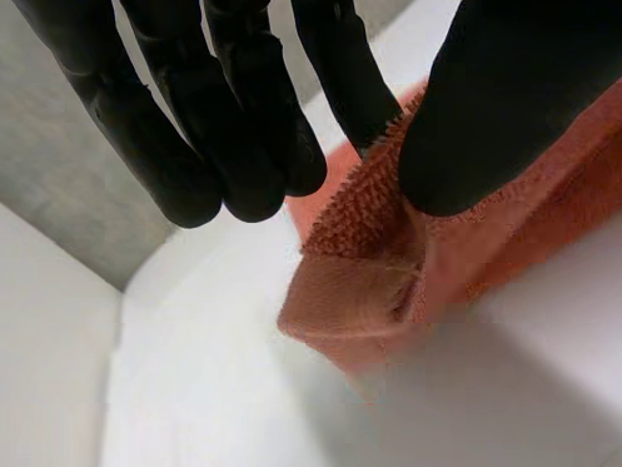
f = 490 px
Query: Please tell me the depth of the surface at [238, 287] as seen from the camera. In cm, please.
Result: 40.7
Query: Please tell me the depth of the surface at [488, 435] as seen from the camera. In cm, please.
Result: 18.1
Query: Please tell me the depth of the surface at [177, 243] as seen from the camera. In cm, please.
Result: 60.4
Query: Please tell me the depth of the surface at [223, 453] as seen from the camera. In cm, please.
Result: 27.1
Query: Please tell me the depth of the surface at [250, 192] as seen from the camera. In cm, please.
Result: 12.4
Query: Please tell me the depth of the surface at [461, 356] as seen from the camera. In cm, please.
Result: 21.0
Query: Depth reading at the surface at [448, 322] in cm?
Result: 22.5
